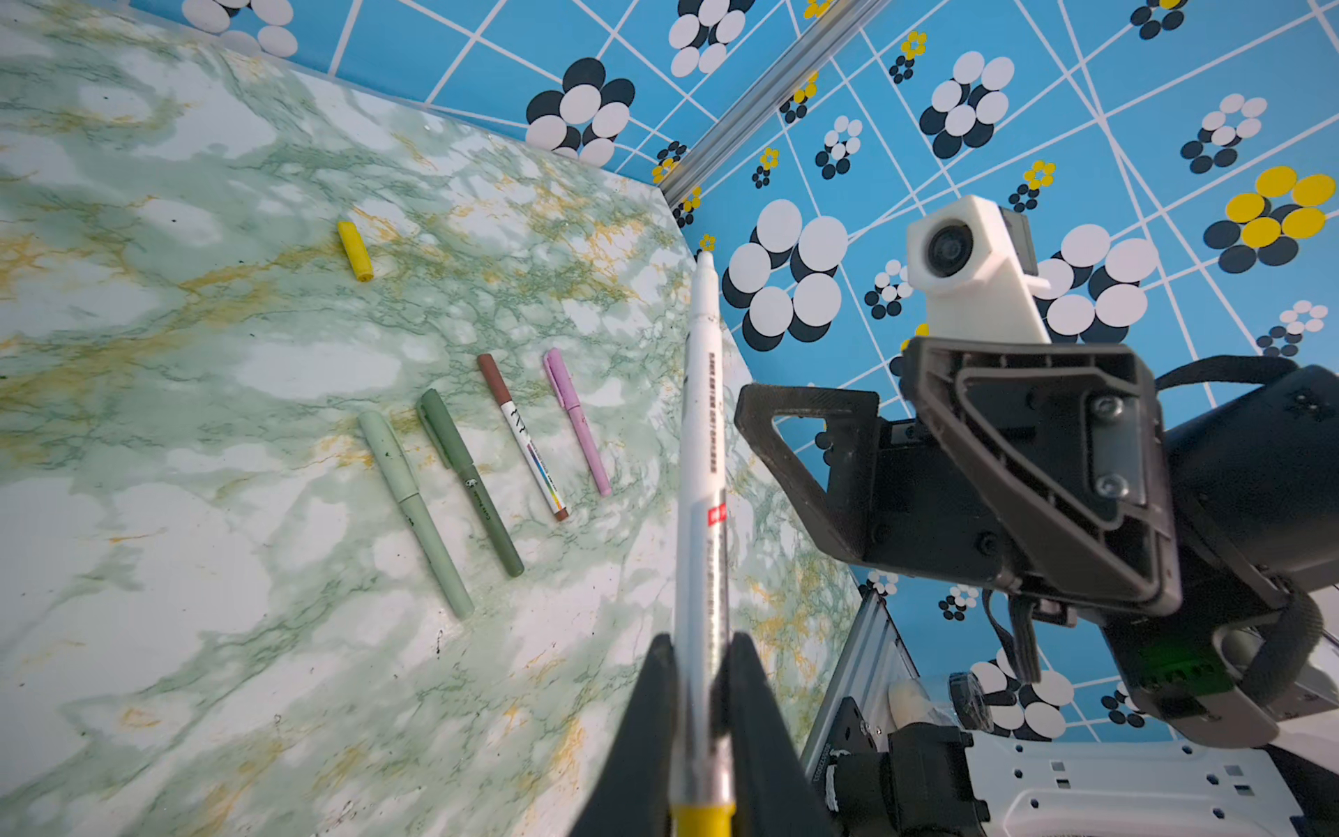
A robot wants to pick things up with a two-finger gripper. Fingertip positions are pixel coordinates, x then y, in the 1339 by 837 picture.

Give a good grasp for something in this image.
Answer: [[386, 529], [437, 506]]

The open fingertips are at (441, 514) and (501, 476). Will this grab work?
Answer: Yes

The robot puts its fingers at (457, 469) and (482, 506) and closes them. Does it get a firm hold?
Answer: No

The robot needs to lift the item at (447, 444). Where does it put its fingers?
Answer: [[449, 497], [488, 477]]

